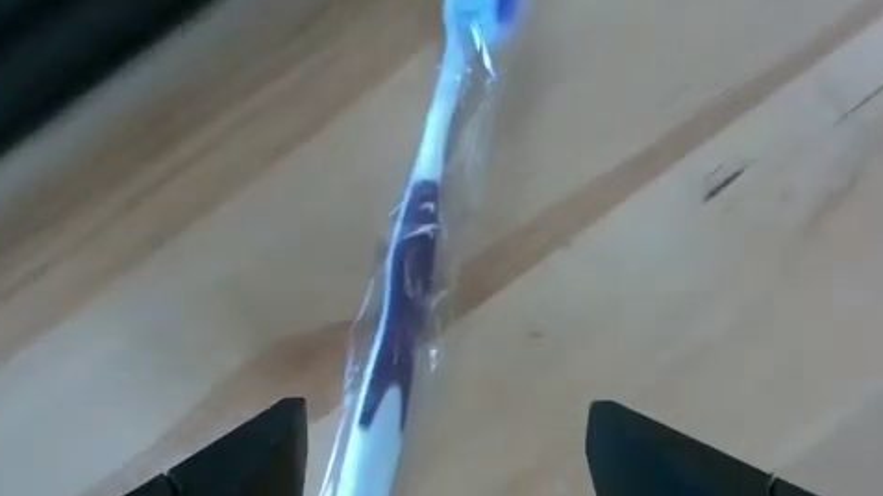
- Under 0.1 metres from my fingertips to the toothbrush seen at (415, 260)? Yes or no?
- Yes.
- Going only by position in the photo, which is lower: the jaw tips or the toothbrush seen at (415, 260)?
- The jaw tips.
